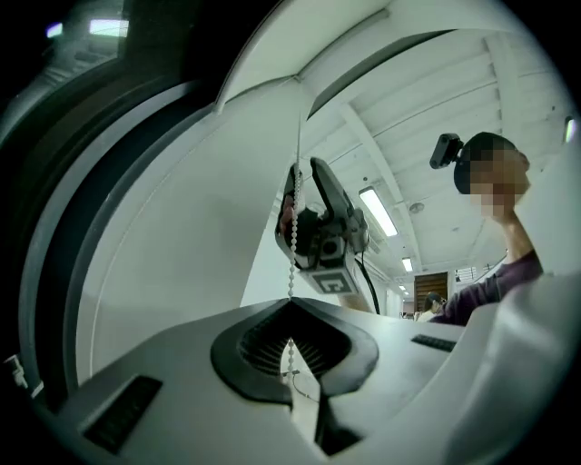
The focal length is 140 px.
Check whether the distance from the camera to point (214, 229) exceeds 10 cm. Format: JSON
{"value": true}
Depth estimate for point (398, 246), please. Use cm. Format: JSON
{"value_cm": 257.4}
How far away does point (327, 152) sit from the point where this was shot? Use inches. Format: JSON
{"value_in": 55.6}
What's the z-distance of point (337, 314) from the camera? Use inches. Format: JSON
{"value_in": 3.0}
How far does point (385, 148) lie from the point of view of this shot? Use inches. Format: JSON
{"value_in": 46.7}
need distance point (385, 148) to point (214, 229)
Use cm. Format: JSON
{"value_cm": 177.3}
